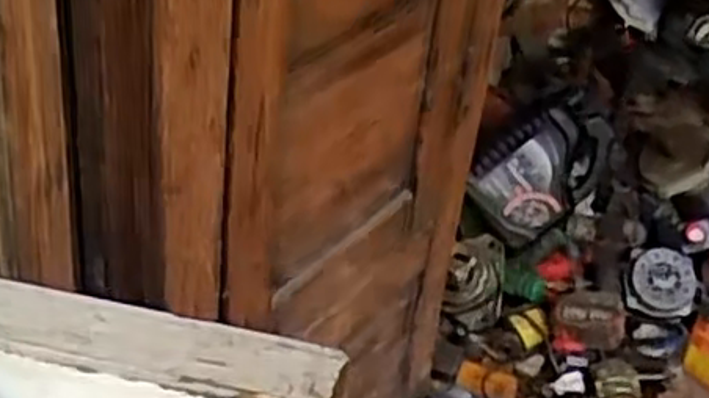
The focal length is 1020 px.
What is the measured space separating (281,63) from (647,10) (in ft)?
3.14

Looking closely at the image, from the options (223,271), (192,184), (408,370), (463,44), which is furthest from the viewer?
(408,370)

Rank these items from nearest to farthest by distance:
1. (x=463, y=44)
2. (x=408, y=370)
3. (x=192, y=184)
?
(x=192, y=184) → (x=463, y=44) → (x=408, y=370)

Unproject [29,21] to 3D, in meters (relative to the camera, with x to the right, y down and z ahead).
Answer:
(-0.224, -0.122, 0.700)

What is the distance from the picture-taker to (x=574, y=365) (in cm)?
151.5

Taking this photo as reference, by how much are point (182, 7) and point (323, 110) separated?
0.27 metres

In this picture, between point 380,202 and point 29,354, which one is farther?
point 380,202

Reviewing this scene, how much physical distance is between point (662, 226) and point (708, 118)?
17.5cm

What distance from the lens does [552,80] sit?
1.56m

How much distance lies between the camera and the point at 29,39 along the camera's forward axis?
2.322 ft

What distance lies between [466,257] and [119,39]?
0.86 metres

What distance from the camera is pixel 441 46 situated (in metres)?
1.04

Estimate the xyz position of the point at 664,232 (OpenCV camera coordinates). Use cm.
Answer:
(47.3, 5.2, 157.1)

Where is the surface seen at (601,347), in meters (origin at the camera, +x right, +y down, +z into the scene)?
(0.363, 0.219, 1.505)

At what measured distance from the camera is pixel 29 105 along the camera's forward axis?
0.74 m

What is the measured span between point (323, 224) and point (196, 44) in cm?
35.5

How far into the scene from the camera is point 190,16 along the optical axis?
0.70 metres

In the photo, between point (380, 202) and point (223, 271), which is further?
point (380, 202)

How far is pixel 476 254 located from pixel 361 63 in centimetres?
62.6

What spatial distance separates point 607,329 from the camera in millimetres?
1494

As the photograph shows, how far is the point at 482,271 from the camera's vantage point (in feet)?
4.98

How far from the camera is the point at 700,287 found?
148.2 cm
